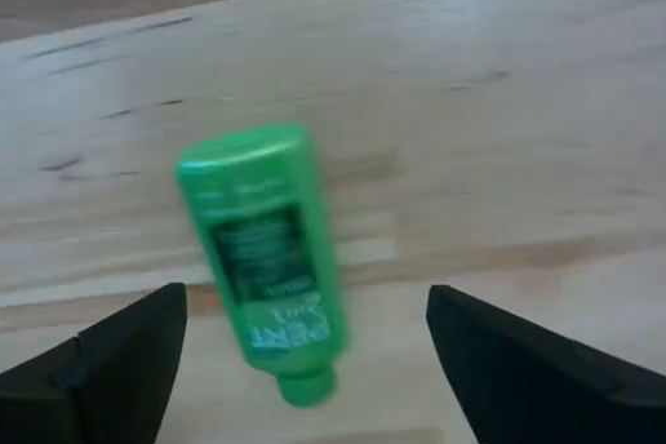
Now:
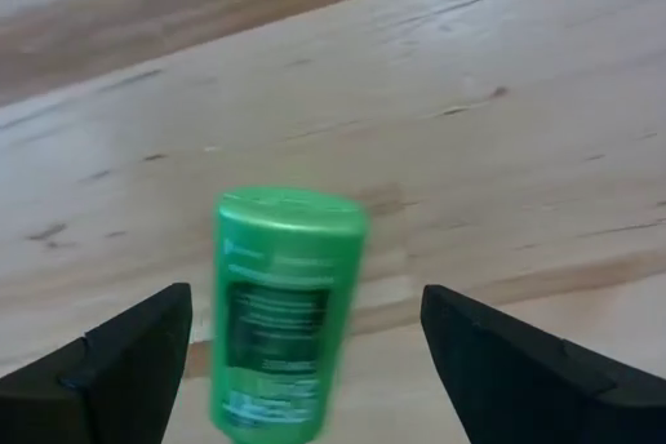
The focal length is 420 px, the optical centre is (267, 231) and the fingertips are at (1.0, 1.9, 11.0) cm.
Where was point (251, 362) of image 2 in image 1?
[256, 294]
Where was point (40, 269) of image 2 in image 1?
[55, 198]
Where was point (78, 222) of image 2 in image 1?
[94, 157]
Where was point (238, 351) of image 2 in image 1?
[242, 288]
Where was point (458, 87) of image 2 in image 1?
[462, 66]
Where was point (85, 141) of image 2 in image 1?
[105, 81]
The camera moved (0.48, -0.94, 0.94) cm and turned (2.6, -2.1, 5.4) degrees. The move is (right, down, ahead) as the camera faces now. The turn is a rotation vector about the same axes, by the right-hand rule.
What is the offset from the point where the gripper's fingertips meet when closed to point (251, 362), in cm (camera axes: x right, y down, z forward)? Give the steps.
Match in image 1: (256, 294)
Lens distortion: small
With the camera's turn undone = (256, 294) rotated by (-2.6, 2.1, -5.4) degrees = (278, 314)
Disparity in y = 314 - 362 = -48 px
Pixels from centre = 314 - 231 = 83 px
Depth = (focal length * move down - pixels from centre * move ahead) / disparity = (420 * (-0.94) - 83 * 0.94) / (-48) = (-394.8 - 78.02) / (-48) = -472.82 / (-48) = 9.9 cm
Right of the camera = (x - centre x) * depth / focal length = (251 - 267) * 9.9 / 420 = -0.4 cm
Down from the camera = (y - centre y) * depth / focal length = (362 - 231) * 9.9 / 420 = 3.1 cm
Offset = (right, down, depth) - fingertips = (-0.4, 3.1, 9.9) - (1.0, 1.9, 11.0) = (-1.4, 1.2, -1.1) cm
Between the fingers? yes
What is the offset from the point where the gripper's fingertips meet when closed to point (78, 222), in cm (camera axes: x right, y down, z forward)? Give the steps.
Match in image 1: (94, 157)
Lens distortion: small
With the camera's turn undone = (94, 157) rotated by (-2.6, 2.1, -5.4) degrees = (108, 193)
Disparity in x = 108 - 78 = 30 px
Pixels from centre = 108 - 267 = -159 px
Depth = (focal length * move right - pixels from centre * move ahead) / disparity = (420 * 0.48 - (-159) * 0.94) / 30 = (201.6 - (-149.46)) / 30 = 351.06 / 30 = 11.7 cm
Right of the camera = (x - centre x) * depth / focal length = (78 - 267) * 11.7 / 420 = -5.3 cm
Down from the camera = (y - centre y) * depth / focal length = (222 - 231) * 11.7 / 420 = -0.3 cm
Offset = (right, down, depth) - fingertips = (-5.3, -0.3, 11.7) - (1.0, 1.9, 11.0) = (-6.3, -2.2, 0.7) cm
Between the fingers? no
